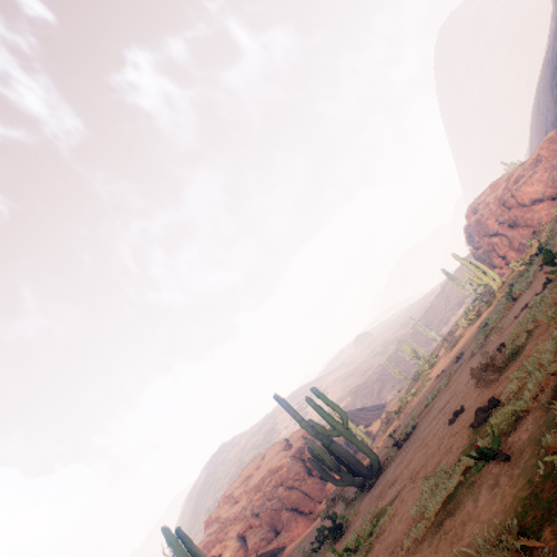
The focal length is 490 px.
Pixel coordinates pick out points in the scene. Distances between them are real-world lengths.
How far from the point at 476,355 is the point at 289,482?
1464 centimetres

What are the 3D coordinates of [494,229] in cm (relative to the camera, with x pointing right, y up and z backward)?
(1474, 343, -3455)

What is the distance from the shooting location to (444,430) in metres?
10.1

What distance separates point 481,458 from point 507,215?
32176 millimetres

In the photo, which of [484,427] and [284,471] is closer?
[484,427]

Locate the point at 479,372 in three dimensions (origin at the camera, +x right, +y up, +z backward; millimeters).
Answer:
(3602, -1674, -9150)

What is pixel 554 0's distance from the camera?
7509cm

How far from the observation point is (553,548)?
10.0 ft

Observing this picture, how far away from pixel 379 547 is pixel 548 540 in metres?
4.97

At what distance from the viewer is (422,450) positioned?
422 inches

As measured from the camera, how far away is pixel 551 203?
31.6 meters

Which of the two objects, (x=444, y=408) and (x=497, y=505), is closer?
(x=497, y=505)

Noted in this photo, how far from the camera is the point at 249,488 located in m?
27.4

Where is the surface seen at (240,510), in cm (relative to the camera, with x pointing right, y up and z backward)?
(-214, -1249, -2684)

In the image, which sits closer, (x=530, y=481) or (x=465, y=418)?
(x=530, y=481)

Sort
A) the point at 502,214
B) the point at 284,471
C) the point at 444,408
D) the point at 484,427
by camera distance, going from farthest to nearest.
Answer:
the point at 502,214 > the point at 284,471 > the point at 444,408 > the point at 484,427

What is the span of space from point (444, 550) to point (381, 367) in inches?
2891

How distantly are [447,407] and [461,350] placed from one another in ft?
29.2

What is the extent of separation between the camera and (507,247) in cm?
3444

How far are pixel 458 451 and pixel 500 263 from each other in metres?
30.8

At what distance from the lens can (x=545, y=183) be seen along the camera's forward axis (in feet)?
103

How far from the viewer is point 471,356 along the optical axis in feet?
51.4

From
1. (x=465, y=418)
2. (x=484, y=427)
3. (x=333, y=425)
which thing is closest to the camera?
(x=484, y=427)
